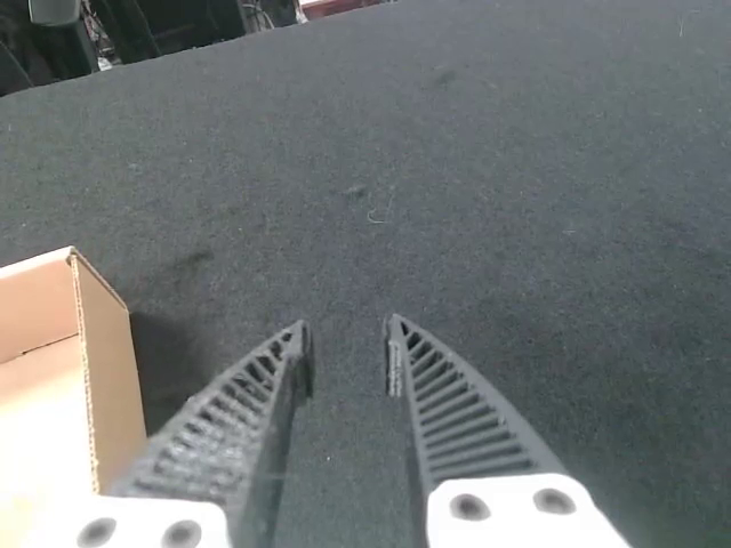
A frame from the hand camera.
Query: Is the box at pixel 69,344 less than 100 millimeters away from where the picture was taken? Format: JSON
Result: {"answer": false}
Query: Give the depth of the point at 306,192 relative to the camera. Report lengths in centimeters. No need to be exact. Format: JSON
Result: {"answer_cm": 28}
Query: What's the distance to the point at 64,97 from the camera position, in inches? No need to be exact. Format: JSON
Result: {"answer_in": 14}
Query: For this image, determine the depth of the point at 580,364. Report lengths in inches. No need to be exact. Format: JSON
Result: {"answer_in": 8}
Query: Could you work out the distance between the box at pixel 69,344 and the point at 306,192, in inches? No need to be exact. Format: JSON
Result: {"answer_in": 5}
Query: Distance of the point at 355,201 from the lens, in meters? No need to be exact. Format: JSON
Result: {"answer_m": 0.27}
